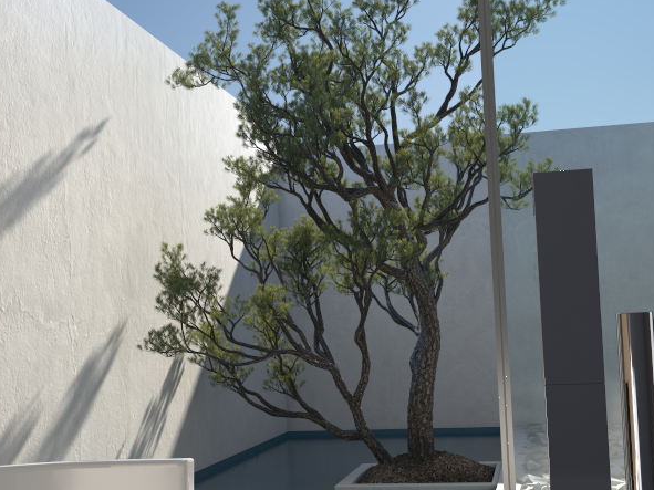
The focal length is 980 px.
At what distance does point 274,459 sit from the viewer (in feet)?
25.6

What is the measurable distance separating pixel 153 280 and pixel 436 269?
6.26 feet

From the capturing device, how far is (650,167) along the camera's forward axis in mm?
3368

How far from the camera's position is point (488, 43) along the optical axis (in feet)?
11.5

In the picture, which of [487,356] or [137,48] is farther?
[487,356]

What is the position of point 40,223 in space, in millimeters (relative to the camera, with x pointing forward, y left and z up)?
(4943, 1447, 105)

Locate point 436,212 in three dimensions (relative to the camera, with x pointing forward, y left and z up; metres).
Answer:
(6.67, -0.75, 0.22)

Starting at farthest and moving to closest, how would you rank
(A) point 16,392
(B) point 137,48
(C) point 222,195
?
1. (C) point 222,195
2. (B) point 137,48
3. (A) point 16,392

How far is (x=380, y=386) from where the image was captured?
937 centimetres

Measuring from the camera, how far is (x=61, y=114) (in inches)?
207

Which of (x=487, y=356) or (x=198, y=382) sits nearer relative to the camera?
(x=198, y=382)

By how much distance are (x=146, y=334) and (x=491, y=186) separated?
10.9 ft

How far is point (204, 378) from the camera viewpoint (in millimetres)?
7219

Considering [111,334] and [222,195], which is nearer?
[111,334]

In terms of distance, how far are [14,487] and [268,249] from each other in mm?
4789

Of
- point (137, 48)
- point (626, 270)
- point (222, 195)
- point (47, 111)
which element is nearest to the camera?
point (626, 270)

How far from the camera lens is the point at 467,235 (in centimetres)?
932

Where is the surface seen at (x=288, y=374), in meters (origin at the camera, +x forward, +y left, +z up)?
(6.69, 0.27, -0.89)

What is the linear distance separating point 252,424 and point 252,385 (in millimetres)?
333

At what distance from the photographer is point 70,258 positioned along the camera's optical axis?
524 cm

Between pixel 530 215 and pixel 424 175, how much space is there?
2.19m

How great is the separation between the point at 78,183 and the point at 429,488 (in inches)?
109

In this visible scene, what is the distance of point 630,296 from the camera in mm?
3348
